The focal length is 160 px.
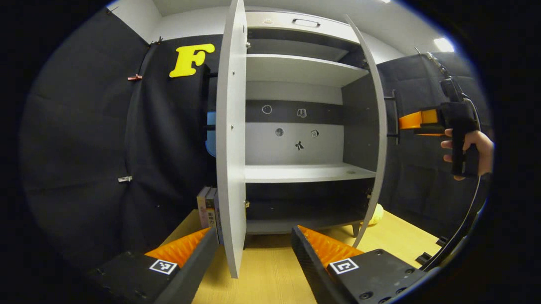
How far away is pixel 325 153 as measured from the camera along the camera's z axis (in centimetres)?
78.0

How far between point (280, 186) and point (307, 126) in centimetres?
35.3

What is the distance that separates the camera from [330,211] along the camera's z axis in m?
0.634

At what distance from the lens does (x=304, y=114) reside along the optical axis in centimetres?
75.2

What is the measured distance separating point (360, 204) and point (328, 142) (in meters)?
0.375

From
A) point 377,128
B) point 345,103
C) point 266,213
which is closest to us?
point 377,128

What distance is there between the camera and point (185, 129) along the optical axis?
0.852 m

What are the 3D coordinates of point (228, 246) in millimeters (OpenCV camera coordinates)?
(-67, 185, 221)

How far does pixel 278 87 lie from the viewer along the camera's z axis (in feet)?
2.391

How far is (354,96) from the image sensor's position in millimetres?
642

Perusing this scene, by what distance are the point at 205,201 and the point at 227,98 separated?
1.571 ft

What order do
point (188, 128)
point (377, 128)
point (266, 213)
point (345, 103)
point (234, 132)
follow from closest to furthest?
point (234, 132), point (377, 128), point (266, 213), point (345, 103), point (188, 128)

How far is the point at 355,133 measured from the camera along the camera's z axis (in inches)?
26.24

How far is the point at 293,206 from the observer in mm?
700

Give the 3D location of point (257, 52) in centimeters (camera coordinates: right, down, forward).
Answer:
(-5.1, -56.2, 64.5)

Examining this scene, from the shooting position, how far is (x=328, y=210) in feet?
2.120

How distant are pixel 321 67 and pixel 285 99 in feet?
0.876

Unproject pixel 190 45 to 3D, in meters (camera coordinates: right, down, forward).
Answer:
(-0.547, -0.893, 0.803)

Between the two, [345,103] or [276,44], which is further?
[345,103]

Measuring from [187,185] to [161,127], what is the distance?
44.5 centimetres

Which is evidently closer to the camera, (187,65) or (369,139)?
(369,139)

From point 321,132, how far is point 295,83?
1.010ft

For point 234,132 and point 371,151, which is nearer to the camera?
point 234,132
